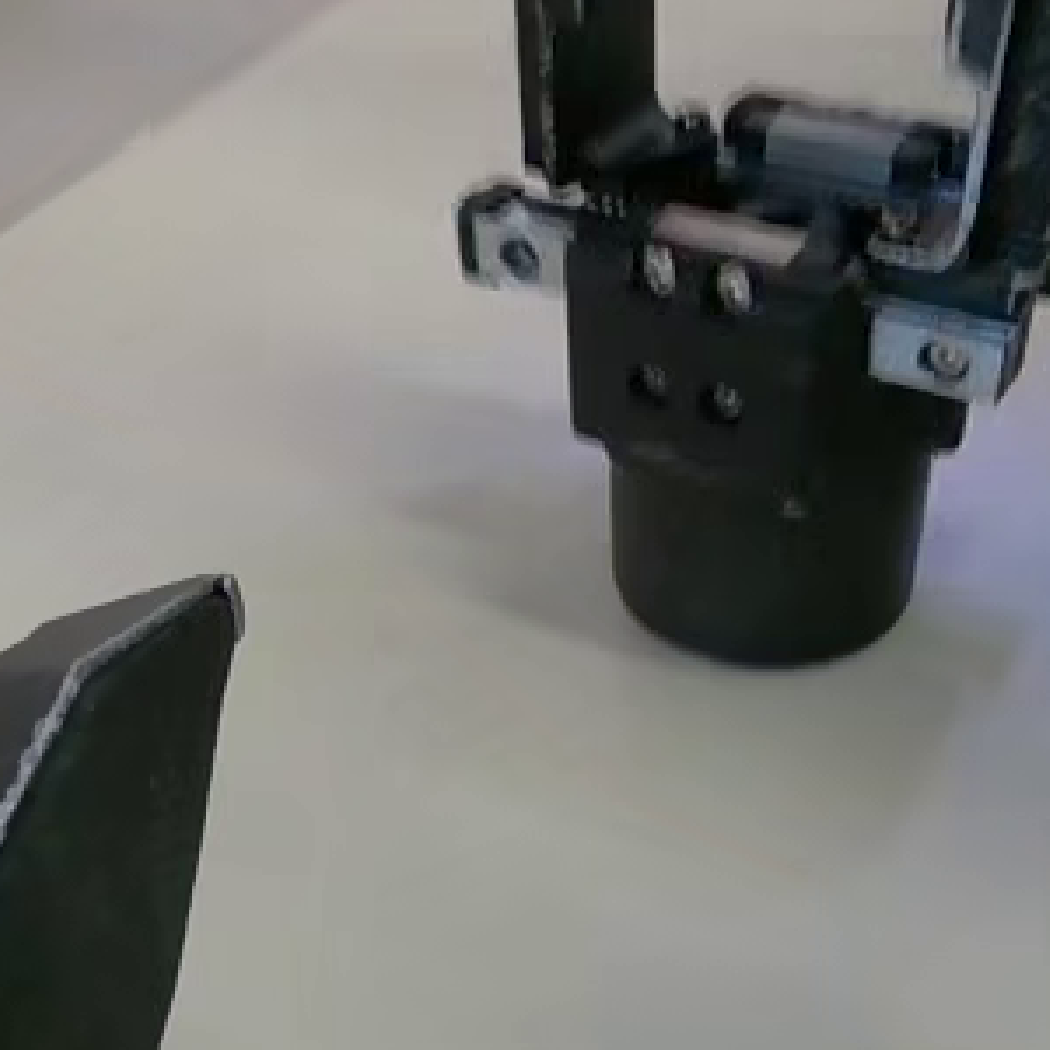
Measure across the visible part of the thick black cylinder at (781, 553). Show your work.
True size ~ 4.5 cm
Edge pixels: (614, 553), (915, 553)
Apparent size = 915 - 614 = 301 px
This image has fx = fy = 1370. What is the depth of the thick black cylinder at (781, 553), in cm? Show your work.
Distance from the camera = focal length * true size / apparent size = 1370 * 4.5 / 301 = 20.5 cm
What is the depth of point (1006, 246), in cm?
15.9
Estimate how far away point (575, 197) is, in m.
0.185
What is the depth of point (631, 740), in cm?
19.9
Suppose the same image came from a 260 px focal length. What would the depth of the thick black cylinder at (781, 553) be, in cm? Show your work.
Distance from the camera = focal length * true size / apparent size = 260 * 4.5 / 301 = 3.9 cm
